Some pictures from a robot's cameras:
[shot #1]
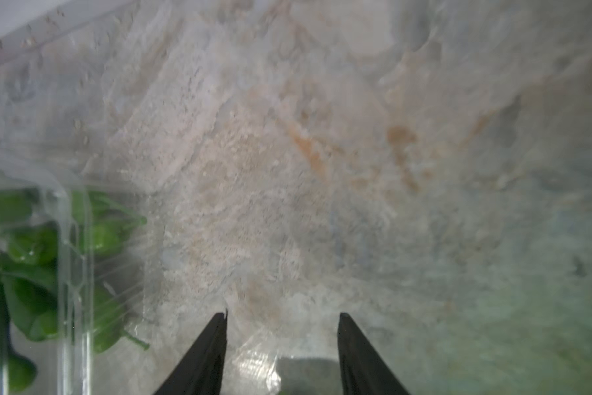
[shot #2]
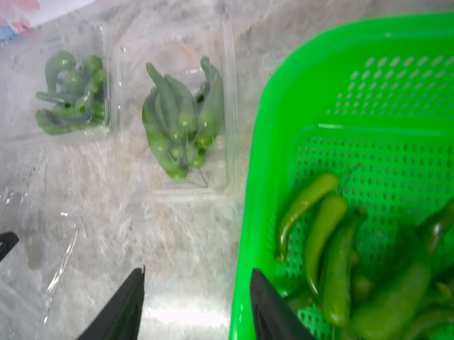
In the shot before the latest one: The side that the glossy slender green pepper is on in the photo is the left.
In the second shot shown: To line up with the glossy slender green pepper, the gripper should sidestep right.
